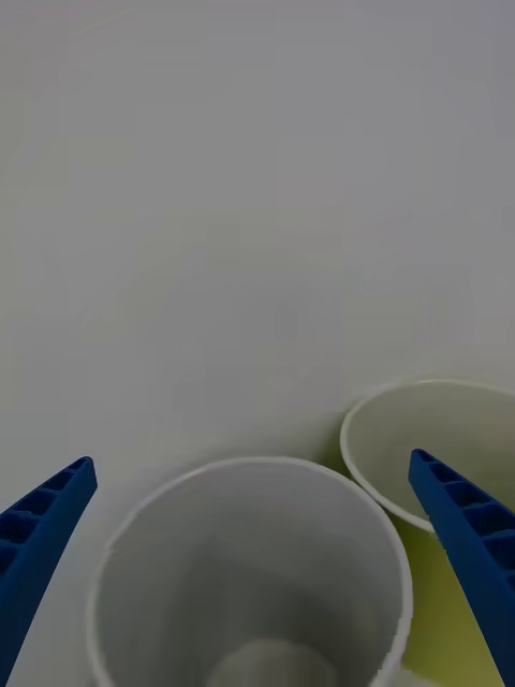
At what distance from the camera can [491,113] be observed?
0.388m

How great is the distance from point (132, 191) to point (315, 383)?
234 millimetres

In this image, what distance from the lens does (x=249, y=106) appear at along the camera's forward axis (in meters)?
0.313

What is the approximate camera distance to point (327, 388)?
416 mm

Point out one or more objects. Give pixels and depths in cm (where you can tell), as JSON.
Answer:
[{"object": "light green bin", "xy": [439, 451]}, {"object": "gray bin", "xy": [247, 559], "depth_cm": 38.2}]

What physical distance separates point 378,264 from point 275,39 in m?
0.200

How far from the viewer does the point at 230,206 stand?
0.329m

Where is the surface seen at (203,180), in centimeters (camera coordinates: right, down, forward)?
(-4.0, -12.4, 31.6)

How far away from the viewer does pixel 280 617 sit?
39.1cm

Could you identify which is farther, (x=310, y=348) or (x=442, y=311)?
(x=442, y=311)

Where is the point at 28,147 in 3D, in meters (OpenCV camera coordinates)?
(-0.148, -0.129, 0.271)

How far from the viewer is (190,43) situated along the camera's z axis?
0.288m

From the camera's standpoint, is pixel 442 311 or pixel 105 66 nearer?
pixel 105 66

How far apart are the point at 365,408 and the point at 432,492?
1.017 feet

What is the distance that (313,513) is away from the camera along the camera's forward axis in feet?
1.174

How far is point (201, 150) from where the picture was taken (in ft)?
1.015

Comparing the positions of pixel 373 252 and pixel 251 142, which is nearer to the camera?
pixel 251 142

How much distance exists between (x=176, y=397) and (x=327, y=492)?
5.87 inches
